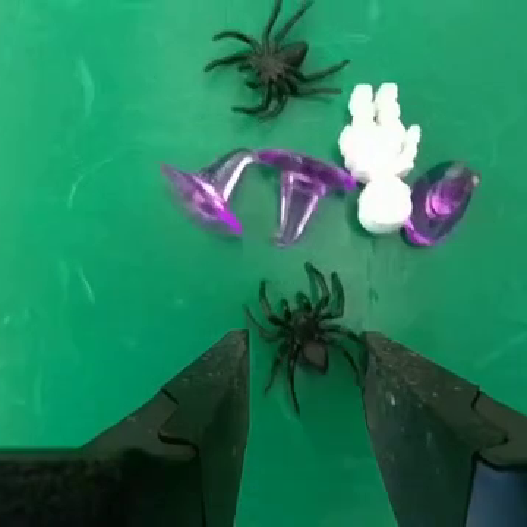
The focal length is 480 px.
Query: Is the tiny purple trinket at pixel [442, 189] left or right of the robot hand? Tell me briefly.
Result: Pretty sure it's right.
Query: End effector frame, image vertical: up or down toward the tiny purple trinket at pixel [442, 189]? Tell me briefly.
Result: Direction: up.
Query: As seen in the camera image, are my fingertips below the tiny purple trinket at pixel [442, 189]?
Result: Yes.
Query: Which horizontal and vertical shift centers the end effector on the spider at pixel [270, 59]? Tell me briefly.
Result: Approximately 0.3 inches to the left and 2.5 inches up.
